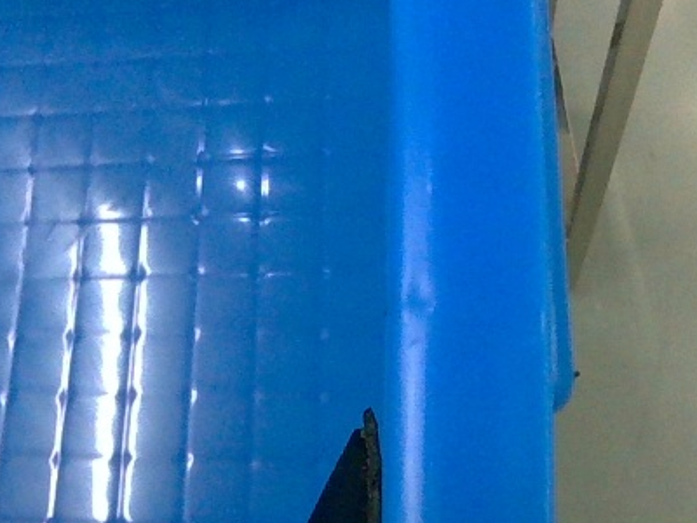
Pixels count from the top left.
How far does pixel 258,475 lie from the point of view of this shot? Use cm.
21.6 centimetres
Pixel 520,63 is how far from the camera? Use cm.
7.2 centimetres
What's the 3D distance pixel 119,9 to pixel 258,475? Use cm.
17.8 centimetres
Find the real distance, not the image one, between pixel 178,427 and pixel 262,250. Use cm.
6.4 centimetres
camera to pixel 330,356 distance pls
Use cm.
22.4 centimetres
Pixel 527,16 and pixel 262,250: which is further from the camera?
pixel 262,250
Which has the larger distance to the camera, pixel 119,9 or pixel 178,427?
pixel 119,9
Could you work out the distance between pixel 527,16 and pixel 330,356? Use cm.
16.2 centimetres
